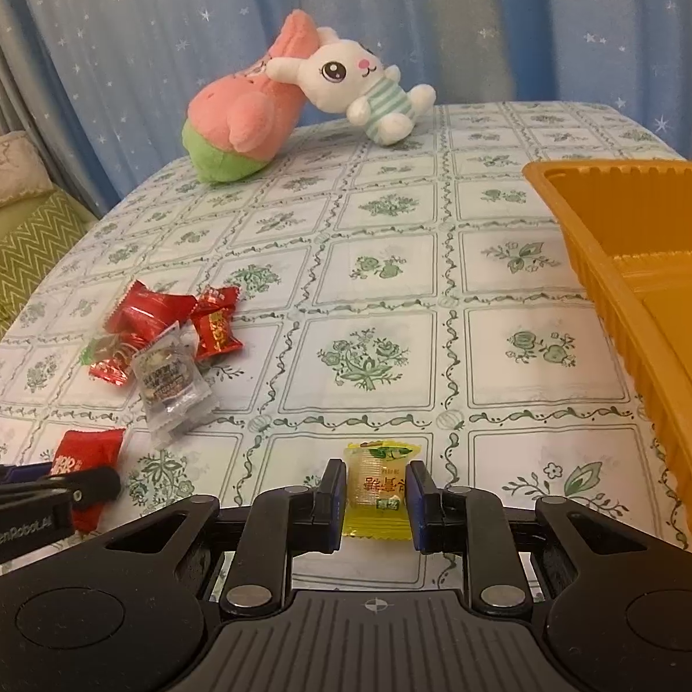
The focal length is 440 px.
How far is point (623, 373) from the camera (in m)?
0.201
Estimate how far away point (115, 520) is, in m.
0.199
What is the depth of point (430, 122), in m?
0.528
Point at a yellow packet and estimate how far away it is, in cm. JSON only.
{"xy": [375, 511], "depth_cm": 13.2}
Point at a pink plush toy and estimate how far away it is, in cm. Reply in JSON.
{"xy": [239, 121], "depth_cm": 40.0}
